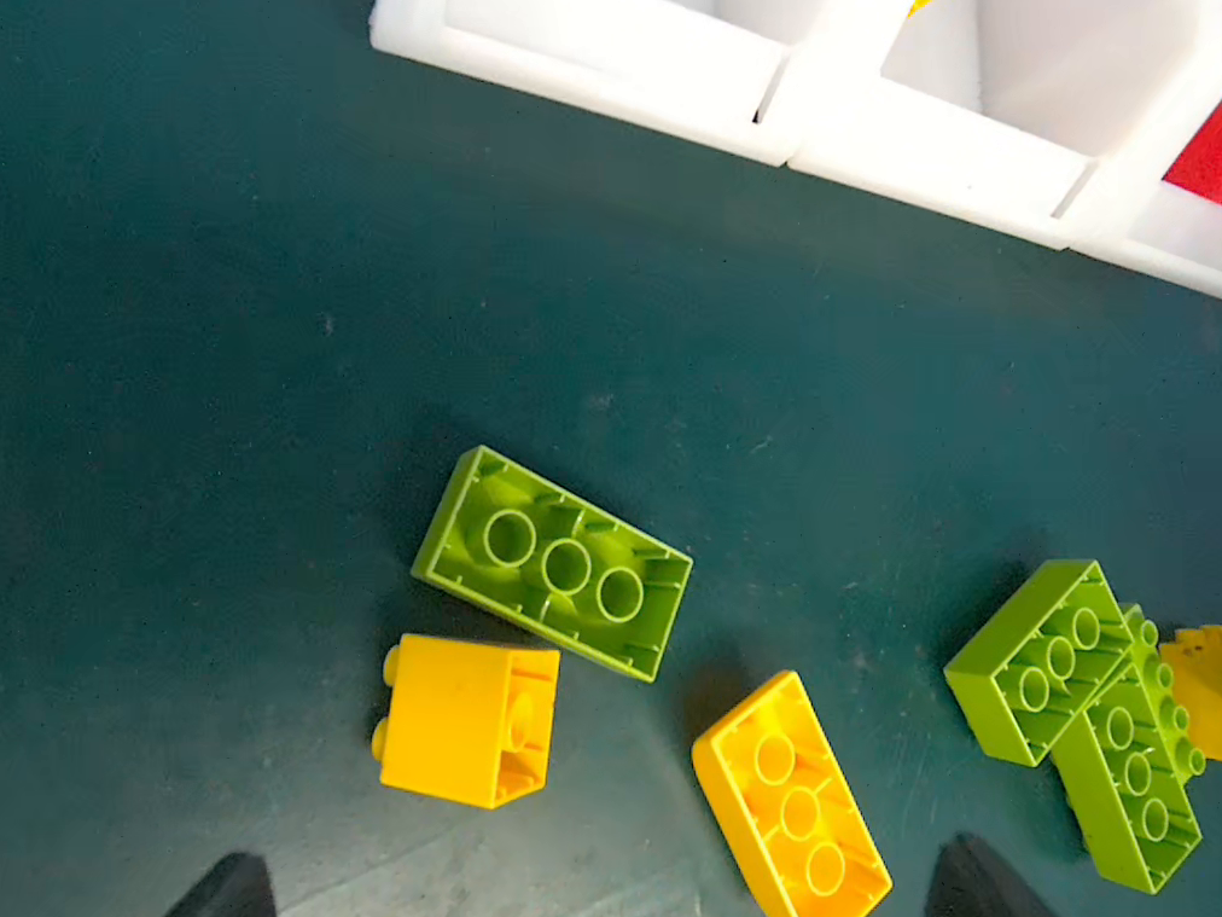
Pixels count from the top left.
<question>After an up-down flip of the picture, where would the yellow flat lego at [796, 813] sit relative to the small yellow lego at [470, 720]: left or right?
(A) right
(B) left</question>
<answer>(A)</answer>
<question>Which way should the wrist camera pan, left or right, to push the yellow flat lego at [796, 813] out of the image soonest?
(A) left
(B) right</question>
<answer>(A)</answer>
